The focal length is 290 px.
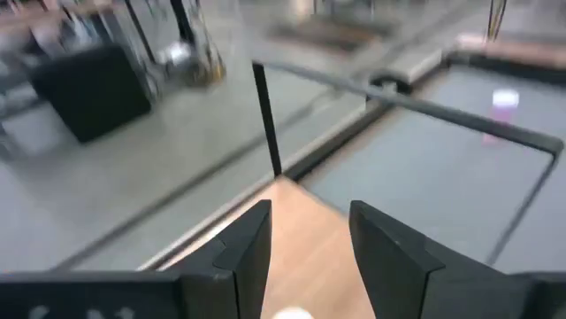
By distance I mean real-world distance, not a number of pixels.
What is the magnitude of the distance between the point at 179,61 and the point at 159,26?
3.551 ft

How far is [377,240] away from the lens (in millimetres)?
80

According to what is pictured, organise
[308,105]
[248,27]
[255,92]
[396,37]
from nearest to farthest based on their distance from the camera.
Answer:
1. [308,105]
2. [255,92]
3. [396,37]
4. [248,27]

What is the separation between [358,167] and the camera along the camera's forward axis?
0.381 meters

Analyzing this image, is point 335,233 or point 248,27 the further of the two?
point 248,27

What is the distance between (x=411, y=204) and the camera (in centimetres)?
32.5

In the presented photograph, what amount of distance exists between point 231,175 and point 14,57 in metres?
1.981

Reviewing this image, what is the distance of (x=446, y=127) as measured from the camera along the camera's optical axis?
41.9cm

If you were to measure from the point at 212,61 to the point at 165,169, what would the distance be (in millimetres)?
1513

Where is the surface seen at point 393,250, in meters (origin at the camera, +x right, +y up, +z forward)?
(0.027, -0.022, 0.071)

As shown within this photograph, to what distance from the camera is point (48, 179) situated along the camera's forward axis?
1902 millimetres

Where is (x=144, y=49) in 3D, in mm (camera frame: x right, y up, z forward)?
(-1416, 1134, 2855)

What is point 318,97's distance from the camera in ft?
6.997

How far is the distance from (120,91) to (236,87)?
90.2cm

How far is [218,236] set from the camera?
7.5cm

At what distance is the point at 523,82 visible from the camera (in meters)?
0.474

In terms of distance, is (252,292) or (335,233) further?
(335,233)
